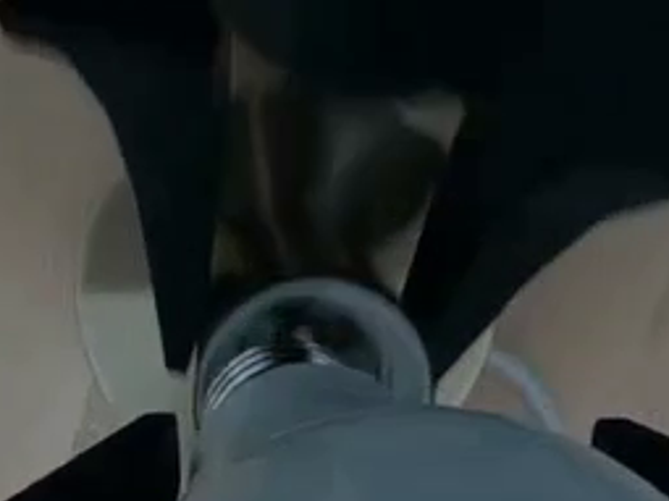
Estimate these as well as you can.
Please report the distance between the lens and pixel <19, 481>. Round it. 21 cm
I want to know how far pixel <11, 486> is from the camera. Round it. 21 cm
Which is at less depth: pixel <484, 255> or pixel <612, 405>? pixel <484, 255>
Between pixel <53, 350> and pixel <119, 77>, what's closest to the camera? pixel <119, 77>
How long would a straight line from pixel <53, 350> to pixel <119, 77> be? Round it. 12 cm
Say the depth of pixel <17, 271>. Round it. 20 cm
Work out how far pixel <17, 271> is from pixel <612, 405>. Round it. 15 cm
